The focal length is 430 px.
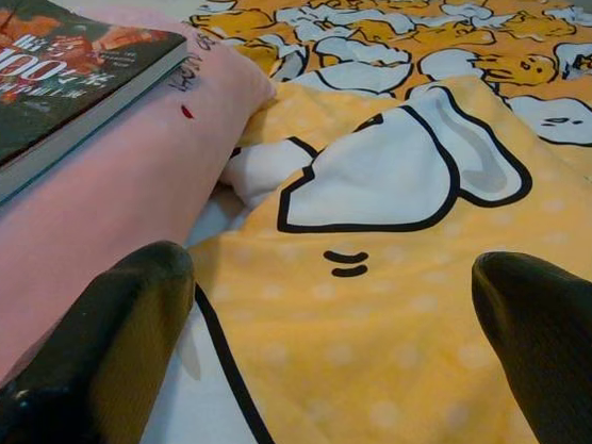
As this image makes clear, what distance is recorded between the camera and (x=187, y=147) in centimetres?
26.4

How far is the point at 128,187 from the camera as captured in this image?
0.679 feet

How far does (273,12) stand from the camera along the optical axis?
81.5 cm

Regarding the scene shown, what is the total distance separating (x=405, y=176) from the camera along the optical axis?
27.3 cm

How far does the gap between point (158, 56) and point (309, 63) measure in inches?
14.52

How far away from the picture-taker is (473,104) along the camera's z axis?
0.32 meters

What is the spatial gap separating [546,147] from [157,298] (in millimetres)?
302

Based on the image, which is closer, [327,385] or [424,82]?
[327,385]

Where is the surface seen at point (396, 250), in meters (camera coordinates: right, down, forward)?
(0.056, 0.016, 0.243)

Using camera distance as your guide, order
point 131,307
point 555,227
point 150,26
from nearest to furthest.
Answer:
point 131,307 → point 555,227 → point 150,26

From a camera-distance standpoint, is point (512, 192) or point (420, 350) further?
point (512, 192)

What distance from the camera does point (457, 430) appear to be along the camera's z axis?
17.4cm

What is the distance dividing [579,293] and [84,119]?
8.00 inches

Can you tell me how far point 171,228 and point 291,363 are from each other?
9.9 centimetres

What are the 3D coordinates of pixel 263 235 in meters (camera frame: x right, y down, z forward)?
(-0.020, 0.009, 0.264)

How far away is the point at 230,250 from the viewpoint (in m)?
0.26

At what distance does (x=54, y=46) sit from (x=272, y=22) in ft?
1.88

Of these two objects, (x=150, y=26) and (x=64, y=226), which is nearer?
(x=64, y=226)

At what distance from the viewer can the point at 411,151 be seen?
28.2 centimetres

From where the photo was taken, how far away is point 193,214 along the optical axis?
10.55 inches

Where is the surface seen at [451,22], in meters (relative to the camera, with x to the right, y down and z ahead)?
(0.287, -0.366, 0.801)

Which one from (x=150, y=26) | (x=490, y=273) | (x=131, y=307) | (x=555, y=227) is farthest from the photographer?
(x=150, y=26)

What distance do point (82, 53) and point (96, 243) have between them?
12.0 centimetres
